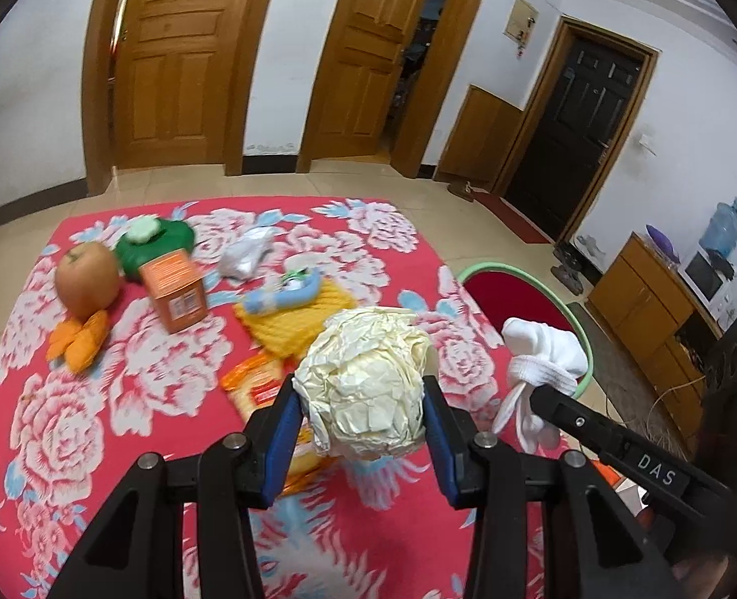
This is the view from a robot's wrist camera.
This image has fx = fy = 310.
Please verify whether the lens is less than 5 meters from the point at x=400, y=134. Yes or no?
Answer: Yes.
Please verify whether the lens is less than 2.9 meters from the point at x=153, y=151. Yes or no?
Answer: Yes.
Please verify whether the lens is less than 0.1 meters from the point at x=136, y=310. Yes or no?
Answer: No.
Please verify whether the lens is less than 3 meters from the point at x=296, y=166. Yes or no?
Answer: Yes.
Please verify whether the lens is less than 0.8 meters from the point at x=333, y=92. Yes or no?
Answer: No.
